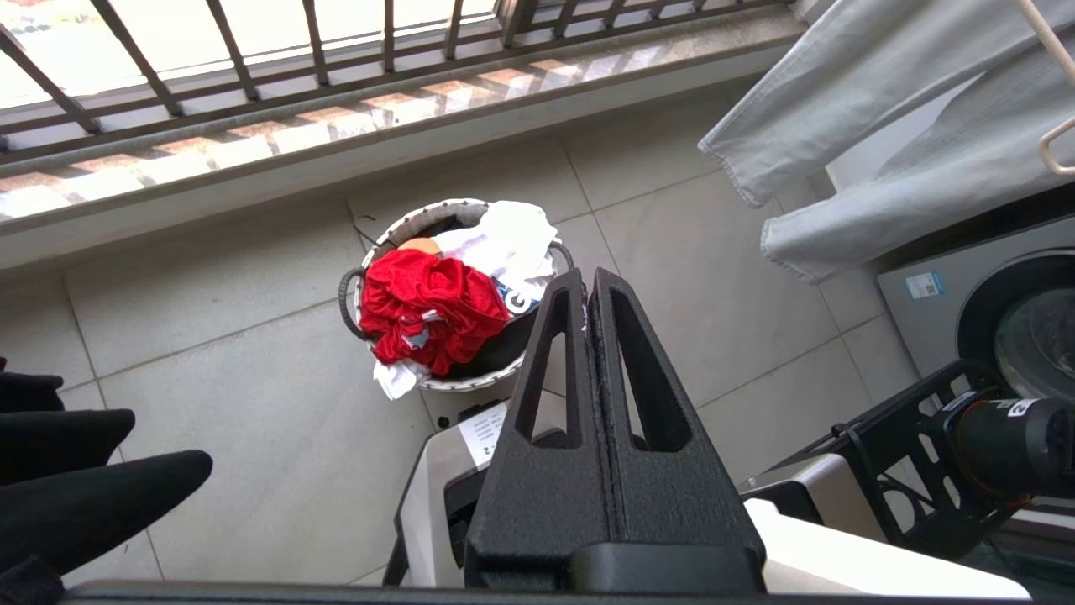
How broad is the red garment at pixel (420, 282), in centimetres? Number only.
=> 25.1
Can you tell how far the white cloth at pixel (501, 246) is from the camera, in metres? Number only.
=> 1.058
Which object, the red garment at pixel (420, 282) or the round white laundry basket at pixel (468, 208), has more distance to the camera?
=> round white laundry basket
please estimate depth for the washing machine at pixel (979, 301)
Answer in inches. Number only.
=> 56.0
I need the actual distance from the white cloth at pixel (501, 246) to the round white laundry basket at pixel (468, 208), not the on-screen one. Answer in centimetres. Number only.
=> 10.8
